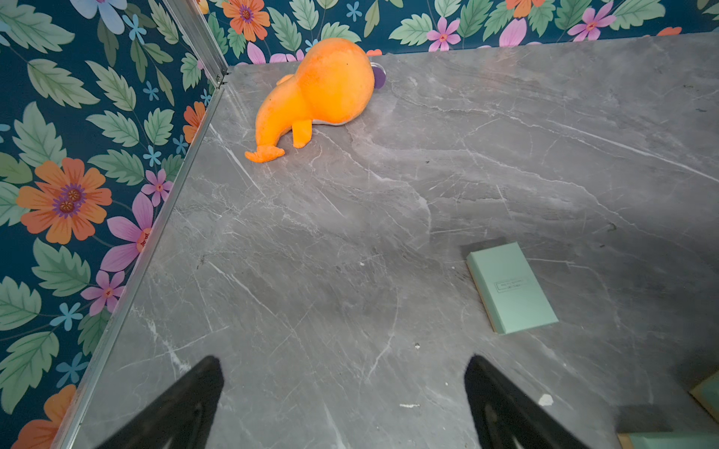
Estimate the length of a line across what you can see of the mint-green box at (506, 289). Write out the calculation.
Physical size ≈ 5.7 cm
Edge pixels: (482, 300), (535, 278)
Size in the image = √((535 − 482)² + (300 − 278)²) = 57 px
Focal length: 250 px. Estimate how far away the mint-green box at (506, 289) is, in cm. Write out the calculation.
Depth = focal length × physical size / size in the image = 250 × 5.7 / 57 = 25.0 cm
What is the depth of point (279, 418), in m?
0.254
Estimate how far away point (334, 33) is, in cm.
48.3
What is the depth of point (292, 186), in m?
0.378
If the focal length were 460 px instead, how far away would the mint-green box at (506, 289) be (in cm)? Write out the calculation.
Depth = focal length × physical size / size in the image = 460 × 5.7 / 57 = 46.0 cm
